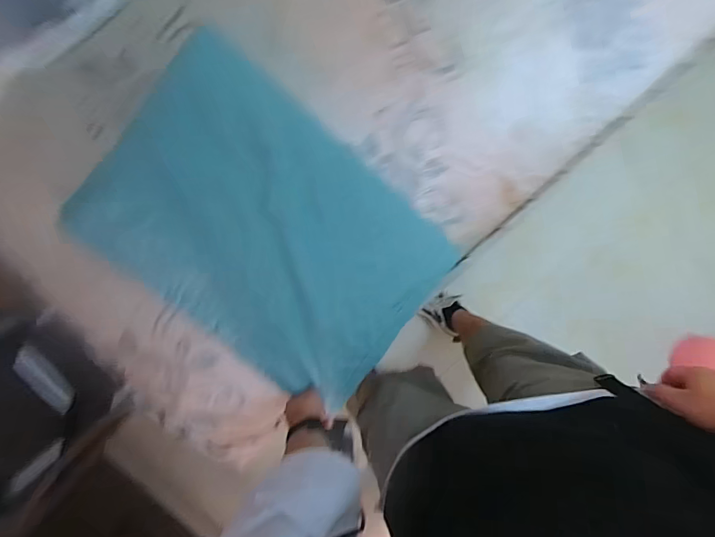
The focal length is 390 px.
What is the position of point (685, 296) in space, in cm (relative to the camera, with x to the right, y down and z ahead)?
(128.1, 10.8, 152.8)

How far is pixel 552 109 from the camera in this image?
2.880 ft

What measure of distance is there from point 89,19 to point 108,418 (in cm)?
86.9

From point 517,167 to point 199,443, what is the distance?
901mm

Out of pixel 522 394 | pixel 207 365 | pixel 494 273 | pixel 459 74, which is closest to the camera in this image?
pixel 522 394

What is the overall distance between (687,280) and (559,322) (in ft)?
1.725

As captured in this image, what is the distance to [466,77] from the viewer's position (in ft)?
2.834

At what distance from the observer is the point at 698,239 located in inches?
59.24

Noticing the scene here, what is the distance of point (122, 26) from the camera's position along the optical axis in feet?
2.408

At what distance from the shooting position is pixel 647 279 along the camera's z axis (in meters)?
1.525

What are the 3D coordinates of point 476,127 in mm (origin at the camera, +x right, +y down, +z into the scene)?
(268, -318, 881)

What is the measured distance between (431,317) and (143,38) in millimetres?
1024

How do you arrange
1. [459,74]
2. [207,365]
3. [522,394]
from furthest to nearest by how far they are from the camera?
[459,74]
[207,365]
[522,394]

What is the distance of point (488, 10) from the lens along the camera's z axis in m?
0.843

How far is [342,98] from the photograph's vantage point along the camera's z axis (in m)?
0.774

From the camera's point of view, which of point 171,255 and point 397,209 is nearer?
point 171,255

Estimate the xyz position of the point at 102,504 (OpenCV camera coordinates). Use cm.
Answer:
(-52.1, 48.2, 79.8)

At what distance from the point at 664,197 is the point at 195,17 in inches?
64.98

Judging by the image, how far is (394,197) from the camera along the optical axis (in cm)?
81.6

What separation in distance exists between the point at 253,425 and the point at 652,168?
5.248 ft

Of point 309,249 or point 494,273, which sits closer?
point 309,249

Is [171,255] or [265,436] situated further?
[265,436]

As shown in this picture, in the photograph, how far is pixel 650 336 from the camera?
1.544 meters
